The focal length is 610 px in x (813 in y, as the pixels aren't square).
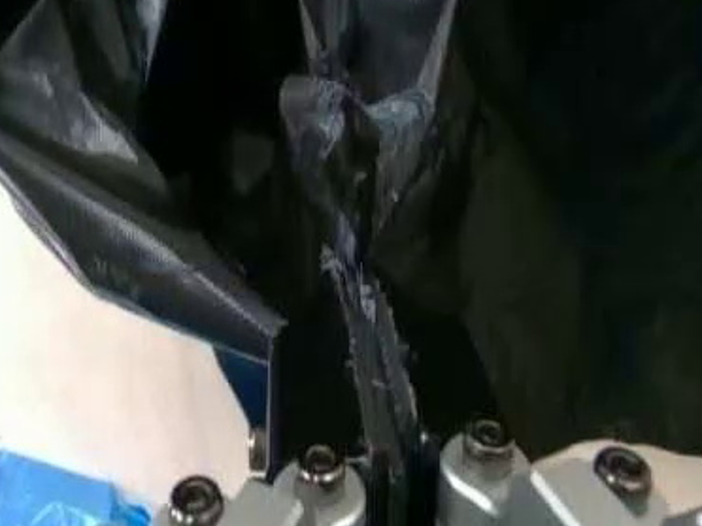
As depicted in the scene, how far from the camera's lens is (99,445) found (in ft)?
1.831

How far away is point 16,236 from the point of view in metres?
0.468

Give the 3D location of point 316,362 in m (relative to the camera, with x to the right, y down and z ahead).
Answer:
(-0.007, 0.014, 0.117)

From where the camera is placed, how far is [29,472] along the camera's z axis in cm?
59.0

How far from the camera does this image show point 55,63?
0.181 m

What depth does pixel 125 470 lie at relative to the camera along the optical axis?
561 millimetres

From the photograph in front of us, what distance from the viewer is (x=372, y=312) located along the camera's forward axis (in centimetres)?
12.9

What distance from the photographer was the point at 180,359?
46.9cm

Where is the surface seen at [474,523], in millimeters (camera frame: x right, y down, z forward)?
(18, 28, 90)

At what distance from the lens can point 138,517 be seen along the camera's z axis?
0.581m

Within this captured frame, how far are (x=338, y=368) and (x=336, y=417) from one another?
11mm

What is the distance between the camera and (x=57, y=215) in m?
0.165

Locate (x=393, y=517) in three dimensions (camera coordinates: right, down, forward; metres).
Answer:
(0.007, 0.031, 0.099)
